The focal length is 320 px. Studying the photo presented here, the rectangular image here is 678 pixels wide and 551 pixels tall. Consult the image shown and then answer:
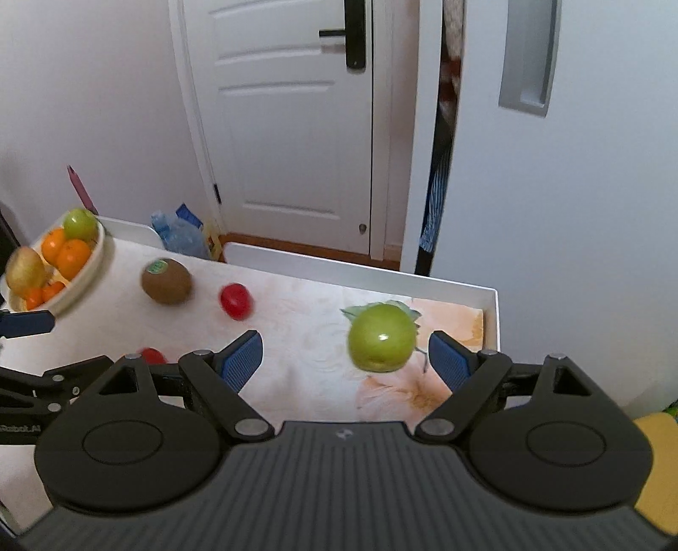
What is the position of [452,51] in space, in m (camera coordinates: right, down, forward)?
(0.087, -0.169, 0.198)

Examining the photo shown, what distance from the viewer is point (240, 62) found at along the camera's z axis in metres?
0.944

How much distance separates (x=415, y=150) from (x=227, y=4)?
1.089 m

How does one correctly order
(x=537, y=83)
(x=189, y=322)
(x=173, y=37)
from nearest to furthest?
(x=537, y=83), (x=189, y=322), (x=173, y=37)

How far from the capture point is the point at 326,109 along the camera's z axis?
3.299 ft

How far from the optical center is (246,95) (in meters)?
1.036

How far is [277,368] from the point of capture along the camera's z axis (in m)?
0.241

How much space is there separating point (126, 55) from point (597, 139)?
127.5 centimetres

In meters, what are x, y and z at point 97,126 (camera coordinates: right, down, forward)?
(-0.806, -0.451, 0.725)

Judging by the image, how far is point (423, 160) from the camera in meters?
0.266

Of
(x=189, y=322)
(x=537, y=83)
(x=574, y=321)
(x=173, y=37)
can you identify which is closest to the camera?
(x=537, y=83)

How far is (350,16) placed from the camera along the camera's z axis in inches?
29.32

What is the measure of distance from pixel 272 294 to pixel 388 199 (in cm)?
97.3

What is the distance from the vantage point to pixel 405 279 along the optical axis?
264mm

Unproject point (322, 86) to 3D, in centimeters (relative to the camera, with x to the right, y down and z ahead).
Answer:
(-6.9, -60.1, 94.8)

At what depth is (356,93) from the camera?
0.937 metres

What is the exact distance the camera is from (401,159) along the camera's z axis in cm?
106.4

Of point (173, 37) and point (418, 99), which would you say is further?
point (173, 37)

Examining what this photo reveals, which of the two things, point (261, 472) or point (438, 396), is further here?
point (438, 396)

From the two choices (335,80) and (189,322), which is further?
(335,80)

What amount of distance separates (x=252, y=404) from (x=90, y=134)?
1.039 m

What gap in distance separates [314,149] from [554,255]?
3.277 ft

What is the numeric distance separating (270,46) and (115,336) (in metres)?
1.037
